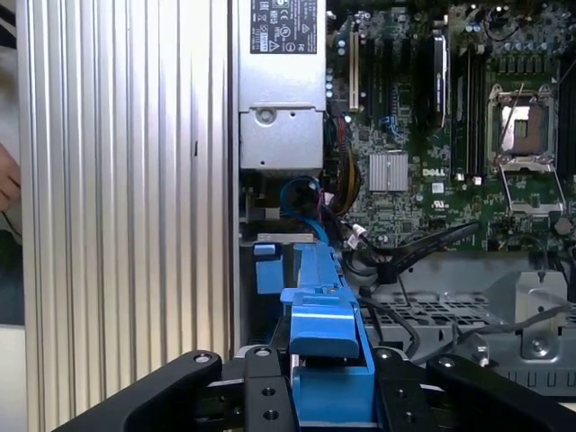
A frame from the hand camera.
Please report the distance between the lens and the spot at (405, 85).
16.0in.
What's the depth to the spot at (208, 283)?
17.3in.
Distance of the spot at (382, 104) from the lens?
16.0in.
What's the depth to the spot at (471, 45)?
15.3in.
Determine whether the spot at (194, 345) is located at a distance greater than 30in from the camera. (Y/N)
N.
